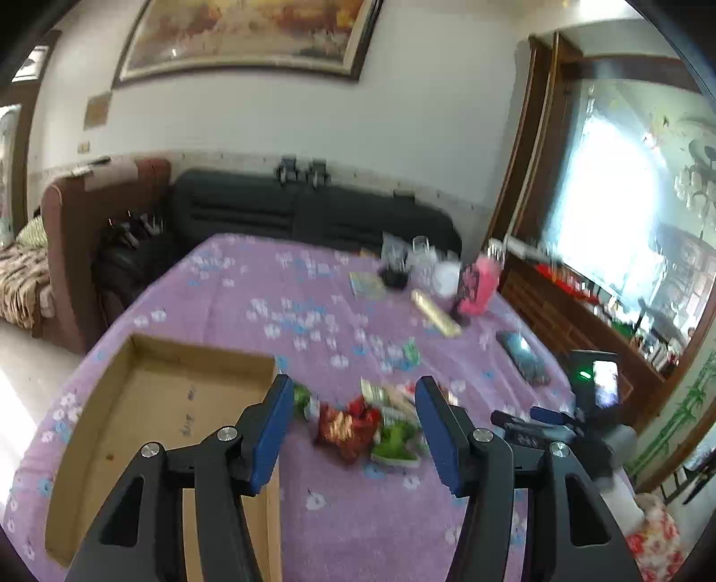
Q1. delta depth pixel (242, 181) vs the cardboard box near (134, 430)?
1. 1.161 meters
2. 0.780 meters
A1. 1

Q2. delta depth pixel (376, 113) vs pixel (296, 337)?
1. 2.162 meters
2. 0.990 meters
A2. 2

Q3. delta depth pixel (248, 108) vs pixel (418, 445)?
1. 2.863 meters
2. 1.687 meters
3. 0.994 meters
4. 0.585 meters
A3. 3

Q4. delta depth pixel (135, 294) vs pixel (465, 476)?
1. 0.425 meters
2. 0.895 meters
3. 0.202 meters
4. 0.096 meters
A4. 2

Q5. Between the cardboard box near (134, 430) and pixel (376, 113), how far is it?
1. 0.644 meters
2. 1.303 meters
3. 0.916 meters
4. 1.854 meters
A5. 4

